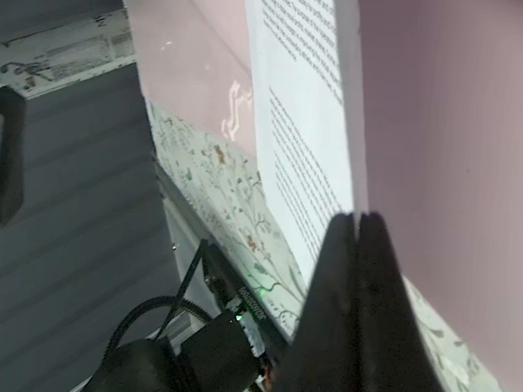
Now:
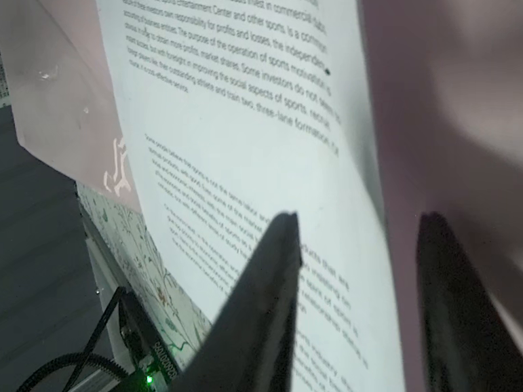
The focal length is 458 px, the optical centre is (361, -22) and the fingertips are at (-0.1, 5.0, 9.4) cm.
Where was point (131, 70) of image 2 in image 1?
[263, 29]
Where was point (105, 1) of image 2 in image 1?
out of view
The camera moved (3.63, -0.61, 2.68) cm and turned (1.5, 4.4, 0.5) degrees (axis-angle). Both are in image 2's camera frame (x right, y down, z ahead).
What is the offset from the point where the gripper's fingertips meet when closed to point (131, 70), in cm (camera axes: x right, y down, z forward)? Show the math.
Same point in image 1: (263, 29)
Lens distortion: small
Without the rotation = (263, 29) rotated by (-1.5, -4.4, -0.5) degrees = (226, 43)
Disparity in x = 226 - 131 = 95 px
Pixels from centre = 226 - 361 = -135 px
Depth = (focal length * move right - pixels from centre * move ahead) / disparity = (458 * 3.63 - (-135) * 2.68) / 95 = (1662.54 - (-361.8)) / 95 = 2024.34 / 95 = 21.3 cm
Right of the camera: about -10.7 cm
Down from the camera: about 4.0 cm
From the fingertips = (right, down, depth) - fingertips = (-10.7, 4.0, 21.3) - (-0.1, 5.0, 9.4) = (-10.6, -1.0, 11.9) cm
Between the fingers? no
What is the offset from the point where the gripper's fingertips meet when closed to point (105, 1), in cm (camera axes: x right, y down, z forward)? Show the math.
Same point in image 1: out of view, so can't triangulate
Estimated depth: about 21.2 cm
Right of the camera = (x - centre x) * depth / focal length = (105 - 361) * 21.2 / 458 = -11.8 cm
Down from the camera = (y - centre y) * depth / focal length = (1 - (-22)) * 21.2 / 458 = 1.1 cm
From the fingertips = (right, down, depth) - fingertips = (-11.8, 1.1, 21.2) - (-0.1, 5.0, 9.4) = (-11.7, -3.9, 11.8) cm
Between the fingers? no
